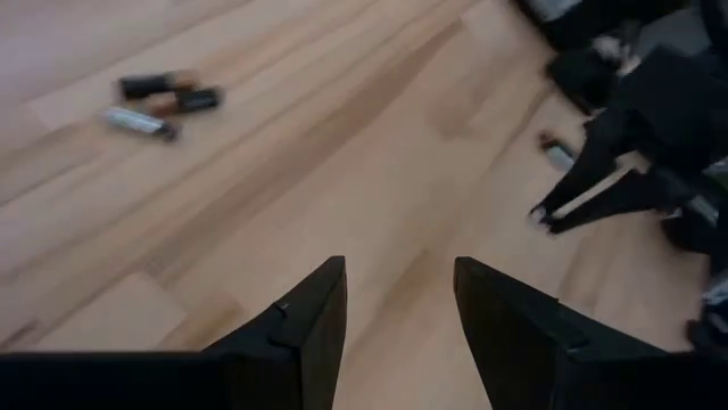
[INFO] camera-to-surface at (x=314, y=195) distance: 11 in
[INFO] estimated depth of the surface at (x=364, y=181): 12 in
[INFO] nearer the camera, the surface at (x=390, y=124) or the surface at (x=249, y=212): the surface at (x=249, y=212)
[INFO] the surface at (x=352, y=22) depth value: 14 in
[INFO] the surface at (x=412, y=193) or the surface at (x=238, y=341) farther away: the surface at (x=412, y=193)
